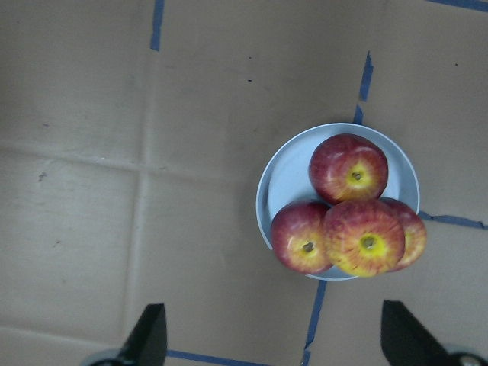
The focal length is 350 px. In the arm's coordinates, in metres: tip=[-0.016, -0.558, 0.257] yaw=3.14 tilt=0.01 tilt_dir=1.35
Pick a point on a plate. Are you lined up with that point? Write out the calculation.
Plate: at (285, 183)
Where the gripper would land: (258, 209)
Gap right in the picture: about 0.033 m
Gap up in the picture: about 0.028 m
Picture right, in the arm's axes = (cos(yaw), sin(yaw)) = (cos(3.14), sin(3.14)) = (-1.000, 0.002)
Picture up, in the arm's axes = (-sin(yaw), cos(yaw)) = (-0.002, -1.000)
Move = gap right * picture right + gap up * picture up = 0.033 * (-1.000, 0.002) + 0.028 * (-0.002, -1.000) = (-0.033, -0.028) m
New position = tip + move = (-0.016, -0.558) + (-0.033, -0.028) = (-0.049, -0.586) m
Length of the move = sqrt((-0.033)^2 + (-0.028)^2) = 0.043 m
Lined up (within 0.02 m)? 0.043 >= 0.02, so no
